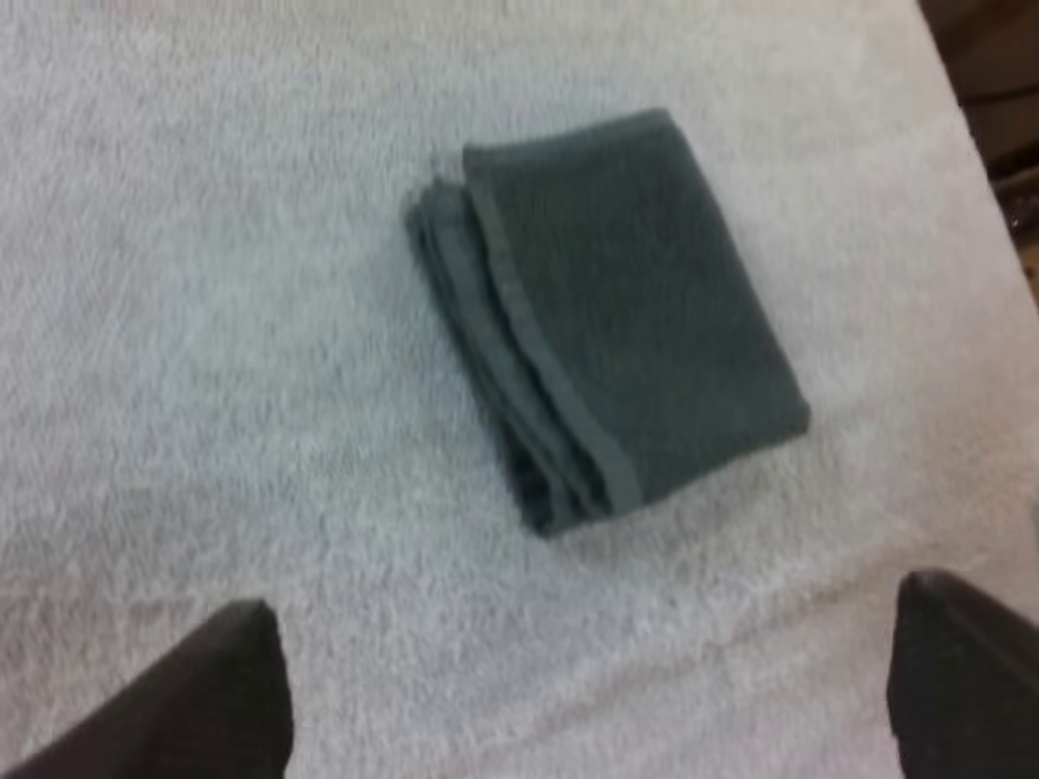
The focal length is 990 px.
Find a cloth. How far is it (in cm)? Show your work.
Pixel: (593, 266)
Opposite edges: (536, 141), (676, 487)
Span in the image = √((676 - 536)² + (487 - 141)²) = 373 px
Real span ≈ 14.2 cm
Distance from the camera = focal length · real span / span in the image = 990 · 14.2 / 373 = 37.7 cm
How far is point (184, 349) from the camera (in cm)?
28.8
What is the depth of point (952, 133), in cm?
53.4
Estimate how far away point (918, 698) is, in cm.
9.2
